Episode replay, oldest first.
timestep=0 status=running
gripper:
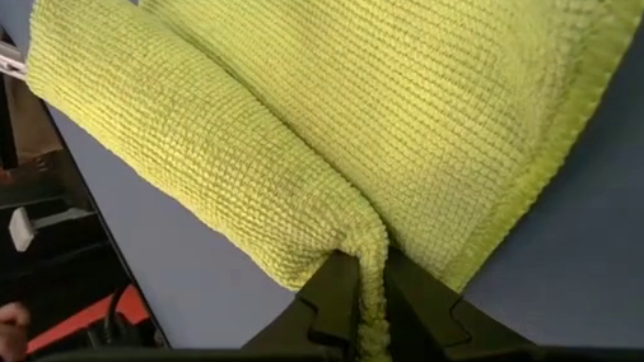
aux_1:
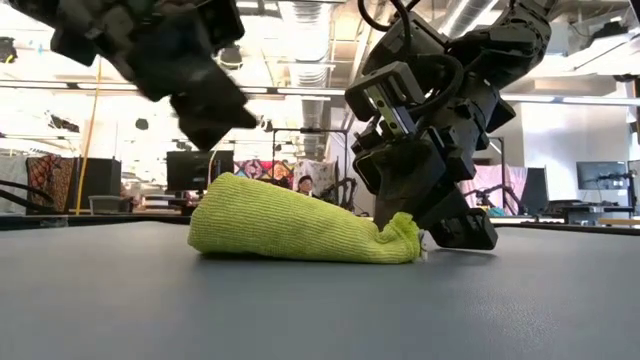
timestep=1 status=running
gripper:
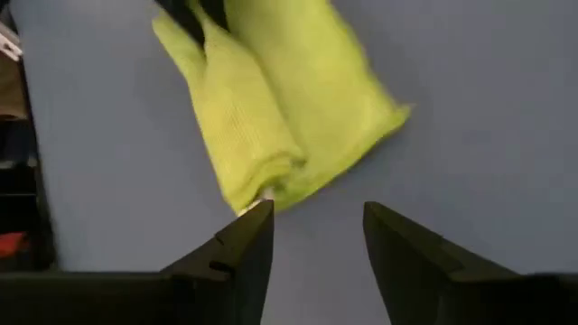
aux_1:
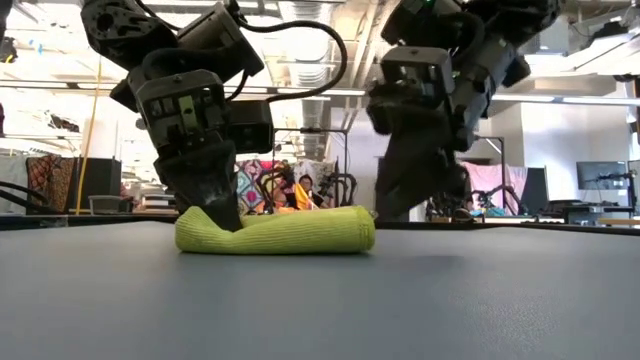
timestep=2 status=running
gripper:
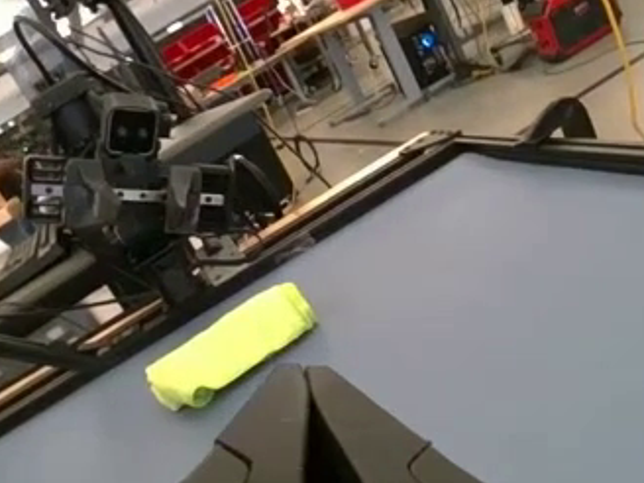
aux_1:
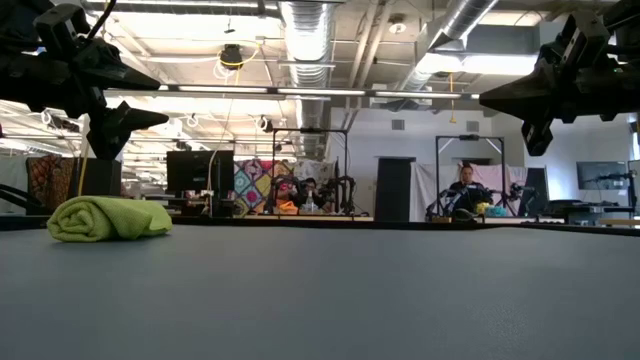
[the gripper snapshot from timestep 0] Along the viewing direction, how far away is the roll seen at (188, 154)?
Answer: Approximately 12.0 centimeters
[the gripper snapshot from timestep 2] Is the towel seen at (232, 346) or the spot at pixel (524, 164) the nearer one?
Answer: The towel seen at (232, 346)
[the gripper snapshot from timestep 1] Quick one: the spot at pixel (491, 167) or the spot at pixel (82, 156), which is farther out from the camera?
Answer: The spot at pixel (82, 156)
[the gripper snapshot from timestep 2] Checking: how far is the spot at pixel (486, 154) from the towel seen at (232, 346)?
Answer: Approximately 40.7 centimeters
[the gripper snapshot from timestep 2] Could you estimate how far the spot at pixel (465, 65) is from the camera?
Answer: Approximately 489.2 centimeters
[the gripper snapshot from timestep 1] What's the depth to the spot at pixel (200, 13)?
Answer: Approximately 17.8 centimeters
